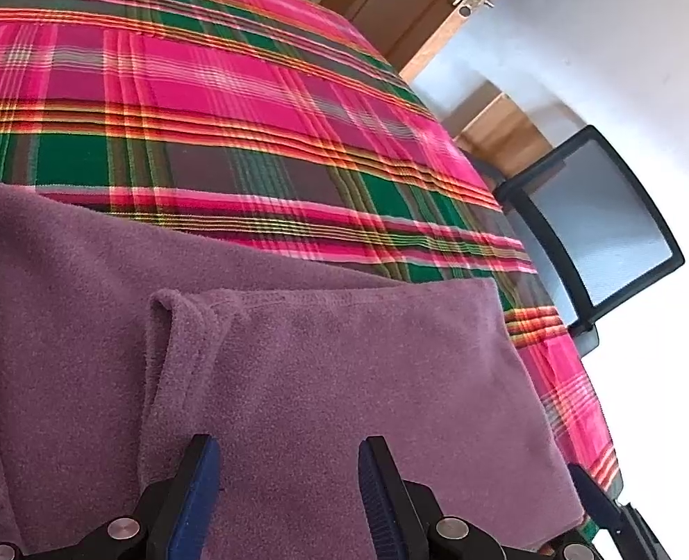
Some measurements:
| camera-nearest of point <412, 110> and the plaid-covered table at <171, 88> | plaid-covered table at <171, 88> |
| dist the purple fleece garment at <32, 387> to point <241, 523> (cm) | 7.2 |
| distance between the plaid-covered table at <171, 88> and point <546, 12> (cm) | 135.0 |
| the purple fleece garment at <32, 387> distance to camera (cm) | 9.2 |
| point <214, 352> depth (from camera) (cm) | 12.3 |
